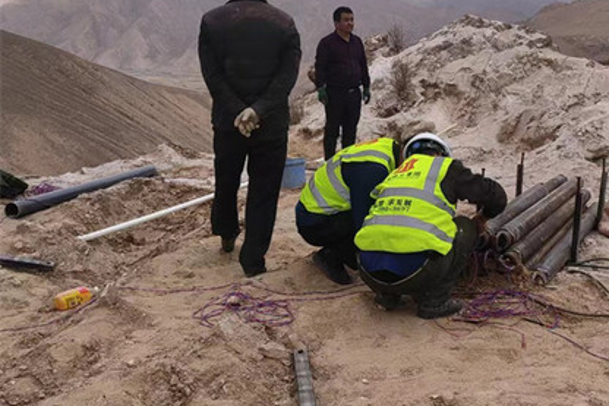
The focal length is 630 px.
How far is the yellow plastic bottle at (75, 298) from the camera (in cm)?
377.7
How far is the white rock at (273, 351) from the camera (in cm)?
320.1
